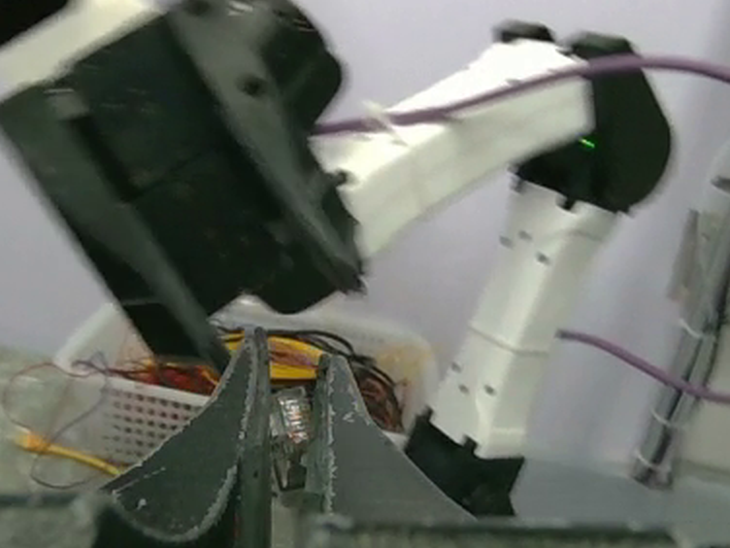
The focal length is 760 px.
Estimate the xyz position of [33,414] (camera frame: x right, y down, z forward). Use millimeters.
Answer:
(-334, 142, 752)

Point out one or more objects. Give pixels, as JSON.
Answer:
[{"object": "plug", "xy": [290, 424]}]

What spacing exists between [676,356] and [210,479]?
33.14 inches

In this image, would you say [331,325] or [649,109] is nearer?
[649,109]

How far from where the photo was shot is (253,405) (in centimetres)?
11.1

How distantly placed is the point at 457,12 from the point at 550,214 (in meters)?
0.366

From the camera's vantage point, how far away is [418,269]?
866 millimetres

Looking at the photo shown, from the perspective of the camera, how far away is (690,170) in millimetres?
830

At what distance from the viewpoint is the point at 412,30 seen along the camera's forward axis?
800 millimetres

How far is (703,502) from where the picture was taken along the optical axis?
0.870 metres

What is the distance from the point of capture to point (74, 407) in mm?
652

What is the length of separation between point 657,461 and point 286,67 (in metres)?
0.716

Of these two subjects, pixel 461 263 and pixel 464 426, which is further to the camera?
pixel 461 263

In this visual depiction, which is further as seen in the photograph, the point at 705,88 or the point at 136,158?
the point at 705,88

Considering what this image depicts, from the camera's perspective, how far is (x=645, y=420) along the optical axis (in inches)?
34.90

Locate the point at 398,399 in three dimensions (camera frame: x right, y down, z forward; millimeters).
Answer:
(35, 132, 806)

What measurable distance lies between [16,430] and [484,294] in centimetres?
47.7

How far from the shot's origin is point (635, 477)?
87.8cm
